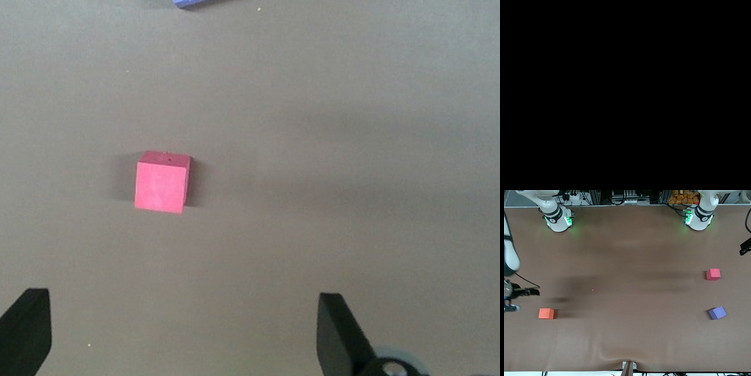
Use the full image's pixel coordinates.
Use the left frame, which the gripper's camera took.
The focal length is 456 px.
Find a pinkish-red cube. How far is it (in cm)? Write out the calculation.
Location: (161, 183)
Edges: (158, 212), (165, 153)
Apparent size = √((165 - 158)² + (212 - 153)²) = 59 px
Real size ≈ 7.3 cm
Distance = focal length · real size / apparent size = 456 · 7.3 / 59 = 56.4 cm
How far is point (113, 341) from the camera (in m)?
0.665
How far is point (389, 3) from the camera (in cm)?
55.5
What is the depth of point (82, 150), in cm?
60.4
